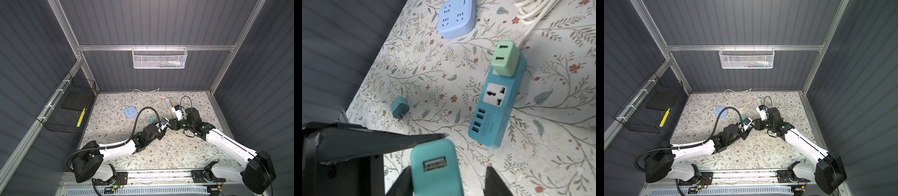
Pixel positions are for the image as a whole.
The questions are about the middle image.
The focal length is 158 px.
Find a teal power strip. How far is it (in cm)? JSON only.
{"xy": [490, 132], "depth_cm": 24.8}
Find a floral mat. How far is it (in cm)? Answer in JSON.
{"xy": [572, 118], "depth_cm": 21.9}
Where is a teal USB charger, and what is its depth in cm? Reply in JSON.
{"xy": [438, 187], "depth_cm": 8.1}
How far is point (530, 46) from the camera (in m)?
0.290
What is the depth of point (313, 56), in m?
0.553
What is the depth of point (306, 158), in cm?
10.2
